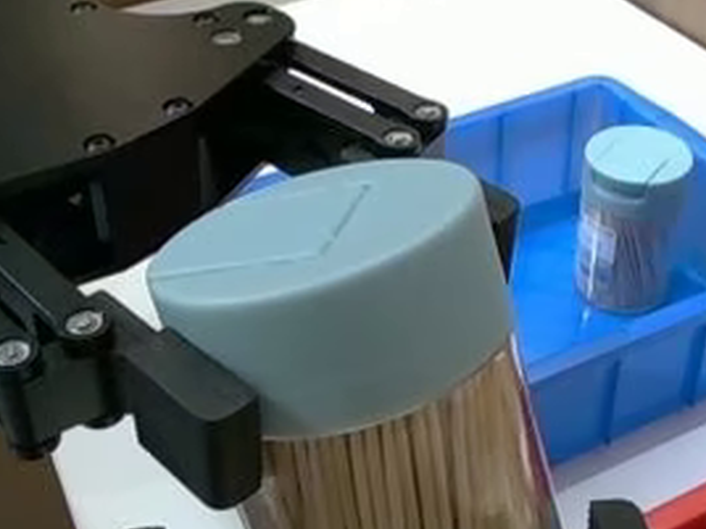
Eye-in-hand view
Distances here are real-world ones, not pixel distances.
**Question:** Distance between the point at [117, 388] and the point at [641, 125] please
Round it.
**Answer:** approximately 44 cm

**Question:** Distance between the point at [140, 393] and the point at [702, 303] please
Round it.
**Answer:** approximately 33 cm

**Question:** Distance between the point at [594, 40] and the point at [277, 453] please
Round it.
**Answer:** approximately 65 cm

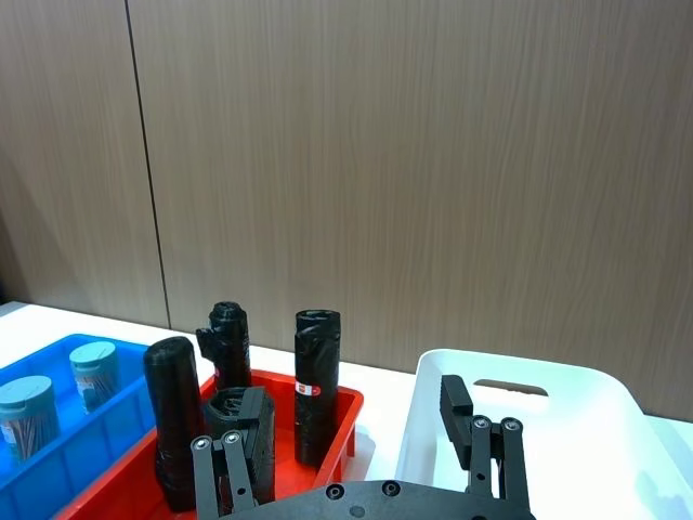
**Question:** Distance between the point at [463, 402] and the point at [132, 16] please
Round it.
**Answer:** approximately 69 cm

**Question:** Distance between the point at [336, 352] and the point at [322, 330] please
Round it.
**Answer:** approximately 3 cm

**Question:** Distance between the point at [279, 88] and the point at [284, 345] please
Round it.
**Answer:** approximately 38 cm

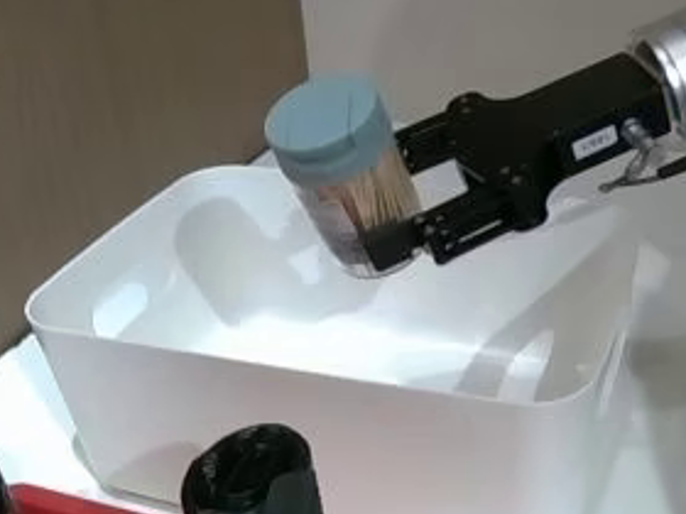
**Question:** Distance between the point at [297, 326] and the point at [334, 104] please
Round it.
**Answer:** approximately 30 cm

**Question:** Distance between the point at [476, 285] and the point at [20, 113] please
Round it.
**Answer:** approximately 32 cm

**Question:** Distance between the point at [442, 463] and the point at [133, 226] please
Round it.
**Answer:** approximately 25 cm

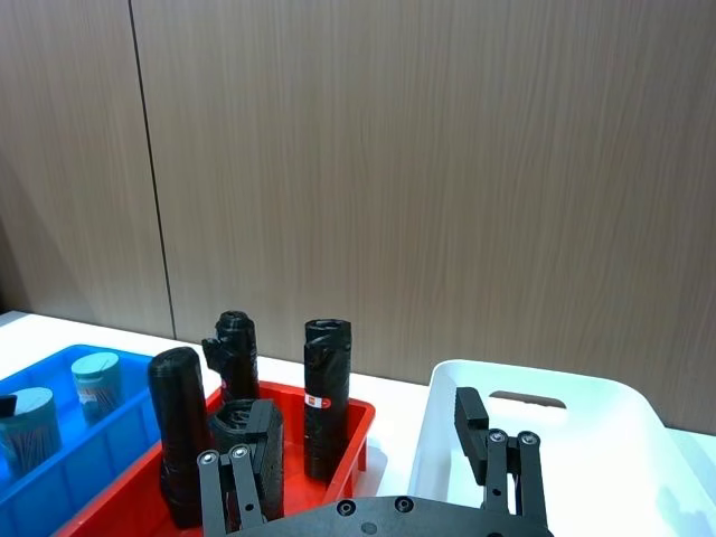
**Question:** Distance between the point at [207, 285] and the point at [21, 402] please
Round it.
**Answer:** approximately 30 cm

**Question:** Distance between the point at [655, 112] and the point at [138, 323] please
Round it.
**Answer:** approximately 80 cm

**Question:** Distance between the point at [140, 313] and the point at [662, 253] please
Round it.
**Answer:** approximately 77 cm

